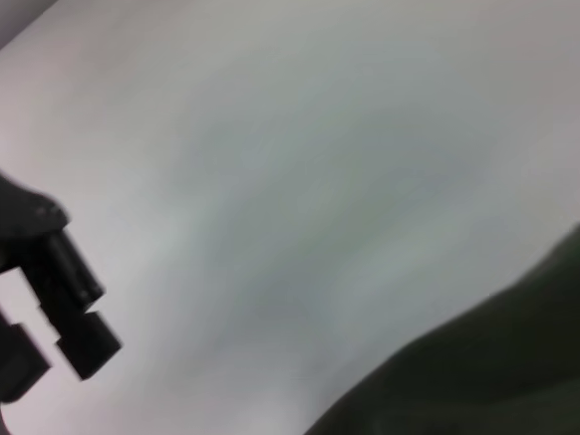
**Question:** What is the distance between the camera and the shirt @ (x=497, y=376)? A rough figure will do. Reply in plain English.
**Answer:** The distance from the camera to the shirt @ (x=497, y=376) is 10 inches.

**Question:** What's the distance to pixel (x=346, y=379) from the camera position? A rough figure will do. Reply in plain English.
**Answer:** Measured from the camera, pixel (x=346, y=379) is 11 inches away.

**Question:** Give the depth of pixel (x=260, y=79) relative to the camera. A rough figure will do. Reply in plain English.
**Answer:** Seen from the camera, pixel (x=260, y=79) lies at a depth of 17 inches.

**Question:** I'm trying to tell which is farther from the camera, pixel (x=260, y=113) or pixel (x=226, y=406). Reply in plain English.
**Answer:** Out of pixel (x=260, y=113) and pixel (x=226, y=406), the one further from the camera is pixel (x=260, y=113).

